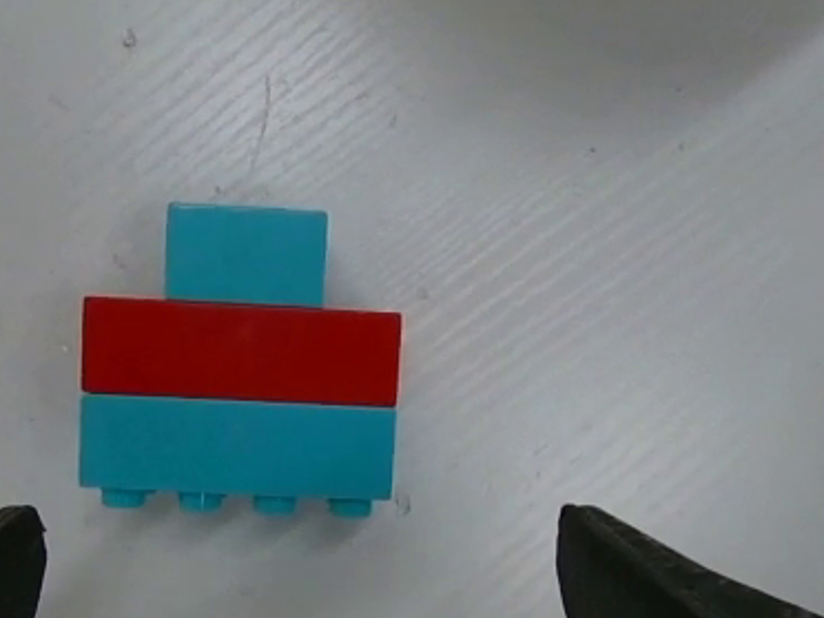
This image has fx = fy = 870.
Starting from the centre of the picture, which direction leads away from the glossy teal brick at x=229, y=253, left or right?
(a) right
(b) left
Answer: (a) right
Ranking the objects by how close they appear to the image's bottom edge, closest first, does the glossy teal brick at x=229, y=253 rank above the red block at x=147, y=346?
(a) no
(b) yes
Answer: (a) no
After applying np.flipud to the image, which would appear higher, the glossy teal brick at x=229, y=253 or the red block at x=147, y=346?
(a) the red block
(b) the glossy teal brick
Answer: (a) the red block
